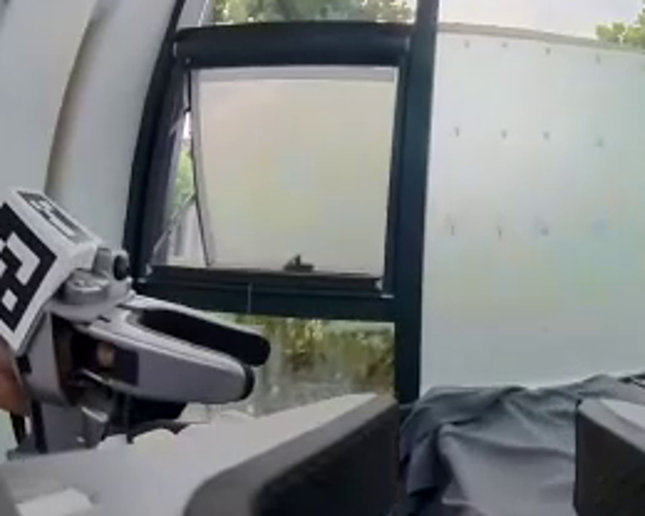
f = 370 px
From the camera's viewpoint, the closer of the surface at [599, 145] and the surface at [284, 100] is the surface at [599, 145].
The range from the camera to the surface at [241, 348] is 31 cm.
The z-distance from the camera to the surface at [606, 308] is 95 cm.
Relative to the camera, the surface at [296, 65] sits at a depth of 123 cm.
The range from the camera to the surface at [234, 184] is 139 cm.
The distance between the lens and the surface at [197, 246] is 149 cm.
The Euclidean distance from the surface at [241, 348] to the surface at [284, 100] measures 119 cm.
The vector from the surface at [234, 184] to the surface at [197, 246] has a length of 28 cm.
